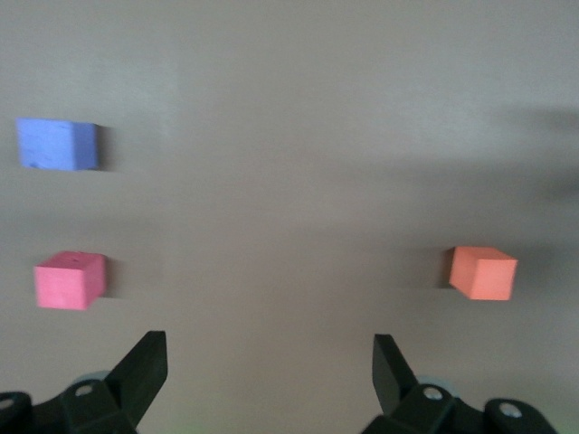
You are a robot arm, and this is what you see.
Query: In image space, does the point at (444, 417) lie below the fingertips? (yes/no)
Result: Yes.
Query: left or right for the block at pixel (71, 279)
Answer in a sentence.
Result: To line up with the block at pixel (71, 279), the gripper must shift left.
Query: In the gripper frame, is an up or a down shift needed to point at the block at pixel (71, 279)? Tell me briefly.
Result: You'd move down.
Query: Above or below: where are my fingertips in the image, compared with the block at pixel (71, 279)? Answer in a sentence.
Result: In the image, the fingertips are below the block at pixel (71, 279).
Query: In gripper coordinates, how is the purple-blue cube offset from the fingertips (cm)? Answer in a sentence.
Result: Reaching the purple-blue cube means the fingers travel 27.8 centimetres to the left, 13.1 centimetres up and 26.6 centimetres forward.
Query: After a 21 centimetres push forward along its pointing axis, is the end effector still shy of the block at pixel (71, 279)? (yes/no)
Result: Yes
